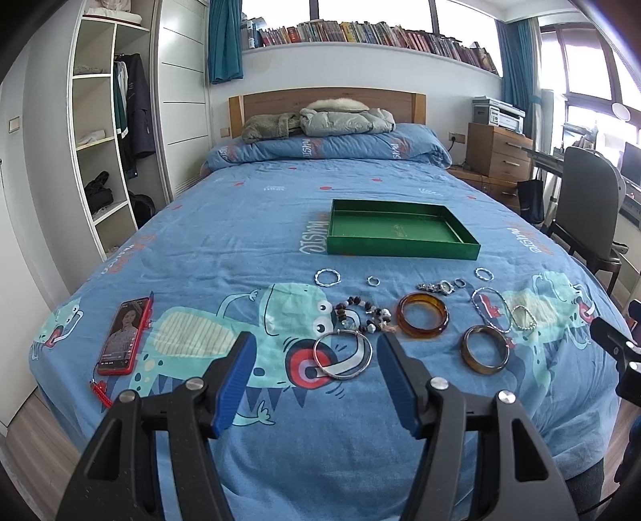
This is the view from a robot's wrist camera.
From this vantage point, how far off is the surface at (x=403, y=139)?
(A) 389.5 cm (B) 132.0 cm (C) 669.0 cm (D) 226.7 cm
(B)
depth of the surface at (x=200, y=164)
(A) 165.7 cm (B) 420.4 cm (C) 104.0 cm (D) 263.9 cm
(A)
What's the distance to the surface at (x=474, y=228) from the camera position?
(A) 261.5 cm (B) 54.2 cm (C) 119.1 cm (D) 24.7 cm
(B)
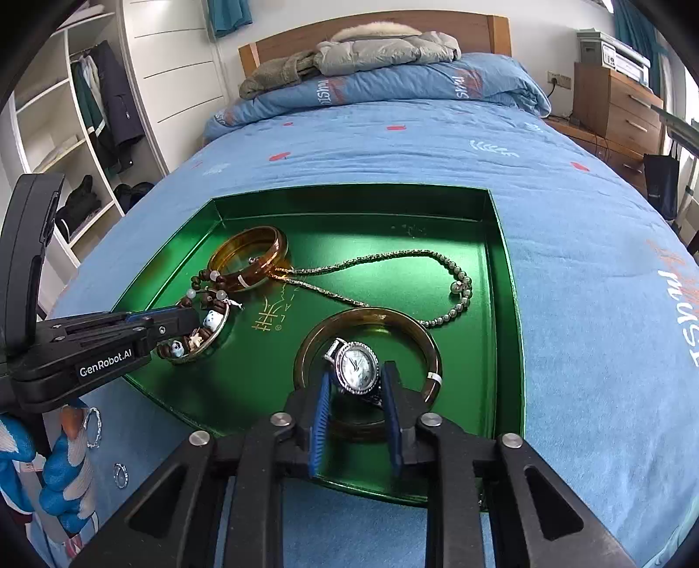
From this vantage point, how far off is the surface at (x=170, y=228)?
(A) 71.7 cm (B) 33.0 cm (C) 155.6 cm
(B)
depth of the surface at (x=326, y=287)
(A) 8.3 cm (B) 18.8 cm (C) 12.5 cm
(B)
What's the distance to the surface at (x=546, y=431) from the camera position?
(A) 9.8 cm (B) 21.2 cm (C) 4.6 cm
(A)
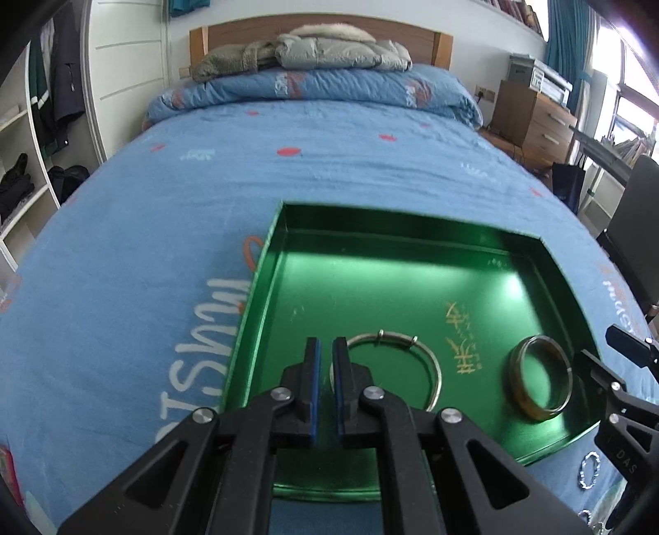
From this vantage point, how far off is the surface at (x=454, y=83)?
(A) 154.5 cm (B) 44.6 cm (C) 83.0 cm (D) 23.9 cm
(C)
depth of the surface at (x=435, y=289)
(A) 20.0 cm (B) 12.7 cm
(A)
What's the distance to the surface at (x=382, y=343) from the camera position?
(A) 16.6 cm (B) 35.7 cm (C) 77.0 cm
(A)
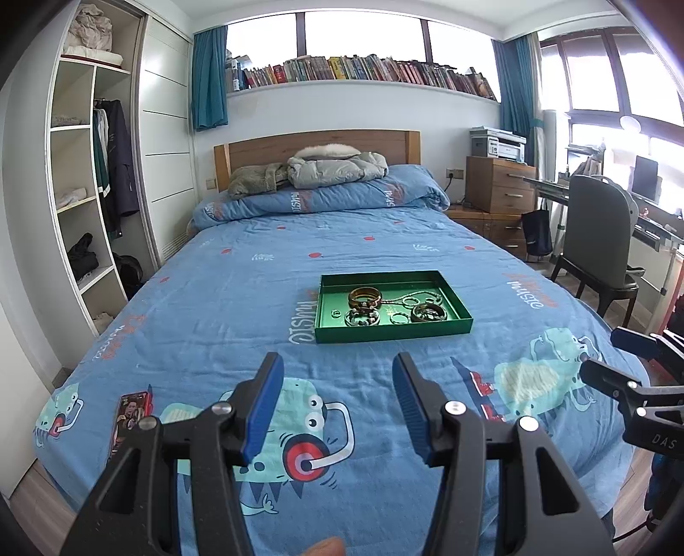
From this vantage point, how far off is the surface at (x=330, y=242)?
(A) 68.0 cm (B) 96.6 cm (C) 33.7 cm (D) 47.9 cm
(B)
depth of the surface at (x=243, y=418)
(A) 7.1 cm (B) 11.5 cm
(A)
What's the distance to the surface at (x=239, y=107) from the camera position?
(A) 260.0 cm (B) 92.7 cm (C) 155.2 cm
(C)
